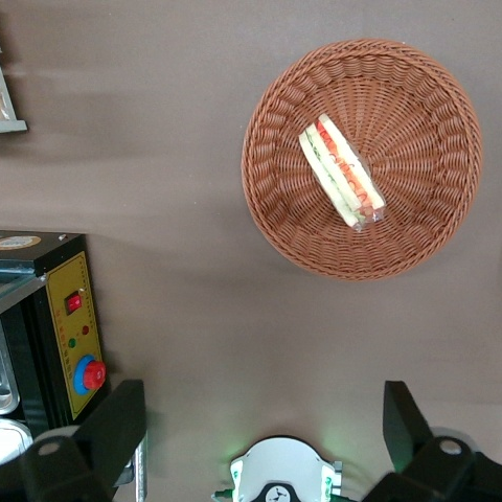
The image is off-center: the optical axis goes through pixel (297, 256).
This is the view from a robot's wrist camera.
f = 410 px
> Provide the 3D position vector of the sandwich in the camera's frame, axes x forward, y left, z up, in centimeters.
(46.3, -5.1, 9.5)
